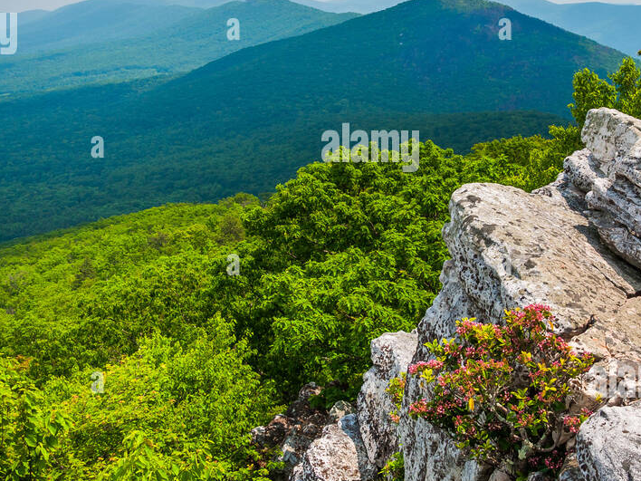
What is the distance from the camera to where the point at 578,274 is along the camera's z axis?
30.7 ft

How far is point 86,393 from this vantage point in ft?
52.7

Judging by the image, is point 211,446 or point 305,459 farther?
point 211,446

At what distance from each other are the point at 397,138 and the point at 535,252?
63.5ft

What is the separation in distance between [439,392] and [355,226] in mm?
17052

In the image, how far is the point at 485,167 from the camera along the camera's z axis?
101 ft

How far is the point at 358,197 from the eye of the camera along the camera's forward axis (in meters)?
25.5

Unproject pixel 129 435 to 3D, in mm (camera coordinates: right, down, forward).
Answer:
(-4105, 4186, 12878)

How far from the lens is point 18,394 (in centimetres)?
1378

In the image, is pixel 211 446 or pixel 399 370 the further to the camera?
pixel 211 446

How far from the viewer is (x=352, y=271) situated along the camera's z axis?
69.9 ft

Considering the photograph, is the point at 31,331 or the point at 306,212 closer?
the point at 306,212

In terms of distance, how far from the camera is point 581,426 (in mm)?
6604

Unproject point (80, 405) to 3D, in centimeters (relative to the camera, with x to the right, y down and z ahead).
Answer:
(-618, 422, 1544)

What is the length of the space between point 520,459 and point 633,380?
187 cm

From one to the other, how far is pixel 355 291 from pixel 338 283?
925 mm

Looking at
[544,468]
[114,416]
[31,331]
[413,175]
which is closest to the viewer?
[544,468]

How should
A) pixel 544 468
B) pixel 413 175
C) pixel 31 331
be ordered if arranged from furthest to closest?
pixel 31 331
pixel 413 175
pixel 544 468

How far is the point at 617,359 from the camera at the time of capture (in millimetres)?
7543

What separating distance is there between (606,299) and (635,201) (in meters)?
2.57

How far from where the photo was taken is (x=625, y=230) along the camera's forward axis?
1036 cm

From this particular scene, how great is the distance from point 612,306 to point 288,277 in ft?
48.7

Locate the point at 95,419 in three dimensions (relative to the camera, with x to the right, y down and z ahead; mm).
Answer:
(-5578, 4439, 14899)
